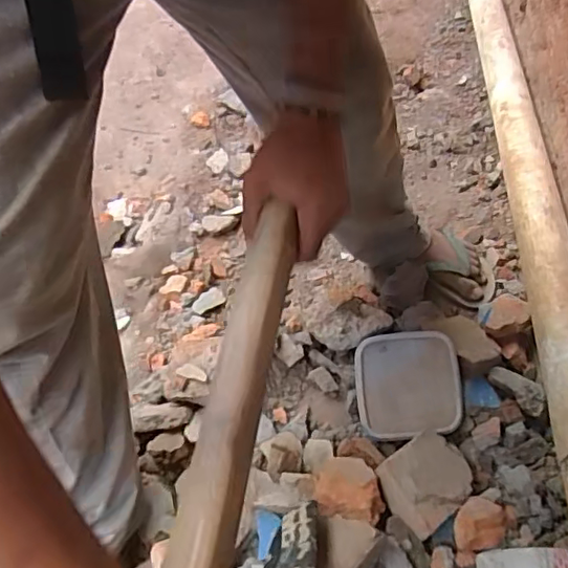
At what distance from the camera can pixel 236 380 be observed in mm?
399

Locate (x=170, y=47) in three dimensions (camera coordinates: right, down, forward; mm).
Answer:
(-325, -696, 1787)

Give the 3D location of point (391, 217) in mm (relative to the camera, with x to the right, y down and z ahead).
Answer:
(182, -112, 969)

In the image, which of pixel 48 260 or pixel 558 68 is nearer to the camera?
pixel 48 260

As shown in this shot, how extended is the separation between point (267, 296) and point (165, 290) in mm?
745

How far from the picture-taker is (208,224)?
125.7cm

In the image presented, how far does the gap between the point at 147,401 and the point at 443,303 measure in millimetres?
519

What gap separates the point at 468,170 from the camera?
1.192m

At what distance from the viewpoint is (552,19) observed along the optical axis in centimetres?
95.4

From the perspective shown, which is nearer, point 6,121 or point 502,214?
point 6,121

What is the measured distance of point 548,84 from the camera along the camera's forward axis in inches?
38.47

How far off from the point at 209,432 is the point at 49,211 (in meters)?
0.271

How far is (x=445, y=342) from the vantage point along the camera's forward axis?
857 millimetres

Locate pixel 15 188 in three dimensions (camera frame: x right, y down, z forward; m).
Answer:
(-0.215, -0.079, 0.516)

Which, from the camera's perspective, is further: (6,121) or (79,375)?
(79,375)

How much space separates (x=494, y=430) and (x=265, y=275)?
0.560m

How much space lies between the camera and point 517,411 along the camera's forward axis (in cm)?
84.4

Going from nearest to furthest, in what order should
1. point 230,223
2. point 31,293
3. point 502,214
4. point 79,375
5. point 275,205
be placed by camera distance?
point 275,205 < point 31,293 < point 79,375 < point 502,214 < point 230,223

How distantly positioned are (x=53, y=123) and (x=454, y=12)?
1361 mm

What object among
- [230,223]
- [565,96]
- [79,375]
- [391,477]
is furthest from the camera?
[230,223]

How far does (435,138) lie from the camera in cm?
127.3

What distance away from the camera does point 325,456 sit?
0.881 metres

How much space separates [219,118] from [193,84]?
347 mm
